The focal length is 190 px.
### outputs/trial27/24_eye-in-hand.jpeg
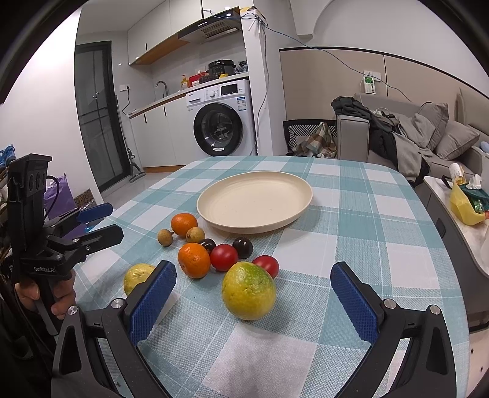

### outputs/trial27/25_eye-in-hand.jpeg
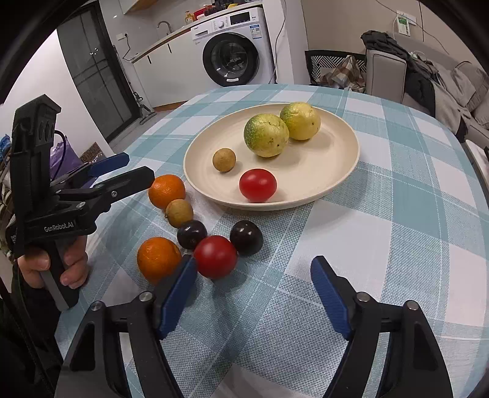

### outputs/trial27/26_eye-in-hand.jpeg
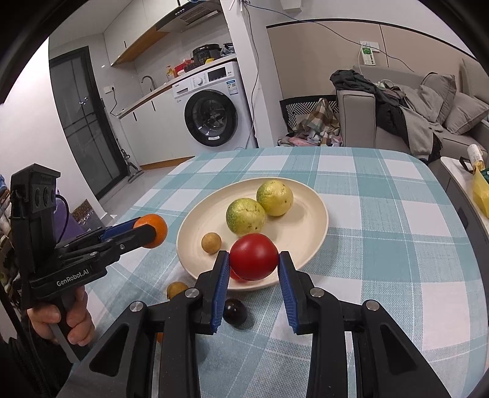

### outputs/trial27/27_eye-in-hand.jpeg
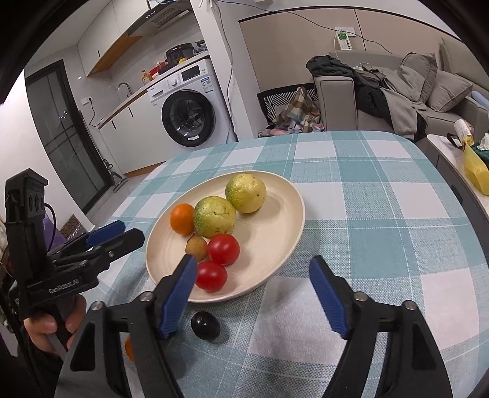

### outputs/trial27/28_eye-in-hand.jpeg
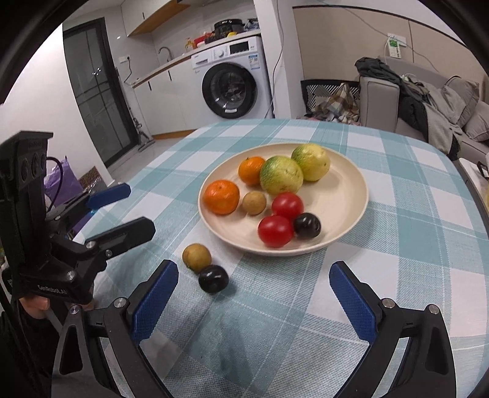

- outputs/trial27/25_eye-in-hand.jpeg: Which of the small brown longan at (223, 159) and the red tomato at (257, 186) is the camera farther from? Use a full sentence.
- Between the small brown longan at (223, 159) and the red tomato at (257, 186), the greater distance from the camera belongs to the small brown longan.
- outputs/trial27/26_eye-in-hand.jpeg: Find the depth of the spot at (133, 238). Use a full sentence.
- From where the picture was taken, the spot at (133, 238) is about 146 mm away.
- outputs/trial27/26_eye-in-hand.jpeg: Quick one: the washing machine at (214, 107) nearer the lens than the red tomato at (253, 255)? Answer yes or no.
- No.
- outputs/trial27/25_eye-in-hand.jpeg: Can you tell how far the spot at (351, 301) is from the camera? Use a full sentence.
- From where the picture was taken, the spot at (351, 301) is about 68 mm away.
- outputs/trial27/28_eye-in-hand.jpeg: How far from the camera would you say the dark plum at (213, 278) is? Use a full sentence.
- Seen from the camera, the dark plum at (213, 278) lies at a depth of 149 mm.
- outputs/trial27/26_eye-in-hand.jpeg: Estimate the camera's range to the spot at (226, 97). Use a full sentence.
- The distance between the lens and the spot at (226, 97) is 1264 mm.
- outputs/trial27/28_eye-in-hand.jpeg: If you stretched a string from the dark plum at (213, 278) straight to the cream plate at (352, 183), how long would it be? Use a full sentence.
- Going straight from the dark plum at (213, 278) to the cream plate at (352, 183) covers 198 mm.
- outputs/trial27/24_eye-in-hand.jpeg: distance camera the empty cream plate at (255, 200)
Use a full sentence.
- From the lens, the empty cream plate at (255, 200) is about 355 mm away.
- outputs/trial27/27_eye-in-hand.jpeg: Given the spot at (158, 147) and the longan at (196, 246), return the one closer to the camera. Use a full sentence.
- Measured from the camera, the closer of the spot at (158, 147) and the longan at (196, 246) is the longan at (196, 246).
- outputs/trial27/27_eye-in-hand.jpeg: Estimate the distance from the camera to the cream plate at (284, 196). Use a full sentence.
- From where the picture was taken, the cream plate at (284, 196) is about 244 mm away.
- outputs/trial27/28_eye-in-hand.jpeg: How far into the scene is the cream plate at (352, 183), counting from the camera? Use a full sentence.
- The cream plate at (352, 183) has a depth from the camera of 216 mm.
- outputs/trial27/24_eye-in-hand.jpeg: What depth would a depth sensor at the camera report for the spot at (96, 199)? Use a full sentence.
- The camera sees the spot at (96, 199) at a depth of 1322 mm.
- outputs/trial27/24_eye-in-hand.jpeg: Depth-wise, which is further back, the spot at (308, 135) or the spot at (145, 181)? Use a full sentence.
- Looking at the spot at (308, 135) and the spot at (145, 181), the one further back is the spot at (145, 181).
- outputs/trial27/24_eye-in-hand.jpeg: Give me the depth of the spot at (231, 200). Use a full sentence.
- The z-distance from the camera to the spot at (231, 200) is 365 mm.
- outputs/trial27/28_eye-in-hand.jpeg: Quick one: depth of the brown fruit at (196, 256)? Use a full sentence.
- From where the picture was taken, the brown fruit at (196, 256) is about 164 mm away.
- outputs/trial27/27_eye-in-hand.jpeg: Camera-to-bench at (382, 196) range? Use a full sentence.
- The bench at (382, 196) has a depth from the camera of 212 mm.
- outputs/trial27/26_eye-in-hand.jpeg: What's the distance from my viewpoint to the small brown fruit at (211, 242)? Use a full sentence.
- The small brown fruit at (211, 242) sits 231 mm from the camera.
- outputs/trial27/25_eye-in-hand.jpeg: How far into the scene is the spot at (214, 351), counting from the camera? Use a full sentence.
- The scene depth at the spot at (214, 351) is 107 mm.
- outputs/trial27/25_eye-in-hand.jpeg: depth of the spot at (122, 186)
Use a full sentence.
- Looking through the camera, the spot at (122, 186) is about 119 mm away.
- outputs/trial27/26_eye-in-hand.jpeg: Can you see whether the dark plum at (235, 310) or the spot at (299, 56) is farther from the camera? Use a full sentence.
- Between the dark plum at (235, 310) and the spot at (299, 56), the object deeper in the scene is the spot at (299, 56).
